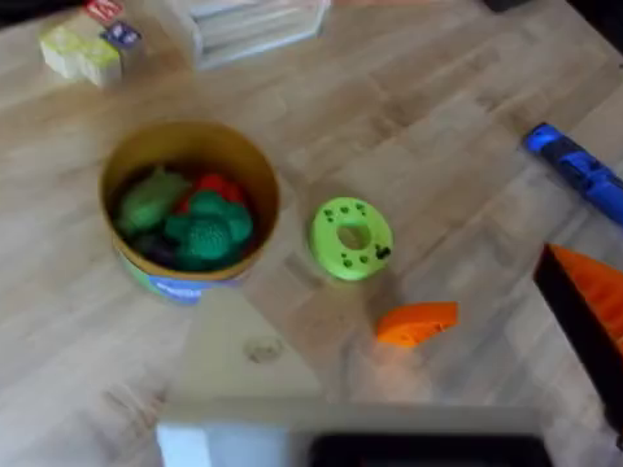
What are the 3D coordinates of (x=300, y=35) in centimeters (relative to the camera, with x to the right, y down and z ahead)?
(-1.4, -25.4, 61.0)

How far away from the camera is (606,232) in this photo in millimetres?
625

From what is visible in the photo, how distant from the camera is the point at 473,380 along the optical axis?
472 millimetres

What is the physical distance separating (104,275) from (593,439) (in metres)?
0.509

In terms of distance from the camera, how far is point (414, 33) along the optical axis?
69.2cm

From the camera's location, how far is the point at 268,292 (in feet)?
1.491

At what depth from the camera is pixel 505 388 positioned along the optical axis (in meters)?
0.479

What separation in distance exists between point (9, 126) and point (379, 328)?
0.401m

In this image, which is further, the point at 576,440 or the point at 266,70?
the point at 266,70

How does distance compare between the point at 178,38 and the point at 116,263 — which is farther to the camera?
the point at 178,38

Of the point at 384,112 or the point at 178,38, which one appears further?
the point at 384,112

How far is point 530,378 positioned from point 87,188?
0.484 meters

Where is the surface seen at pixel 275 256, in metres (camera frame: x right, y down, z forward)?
(-0.035, 0.023, 0.474)

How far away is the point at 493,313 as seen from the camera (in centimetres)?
51.5

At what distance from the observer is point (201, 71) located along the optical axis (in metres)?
0.547

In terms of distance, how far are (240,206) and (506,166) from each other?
16.11 inches

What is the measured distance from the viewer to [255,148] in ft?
1.307
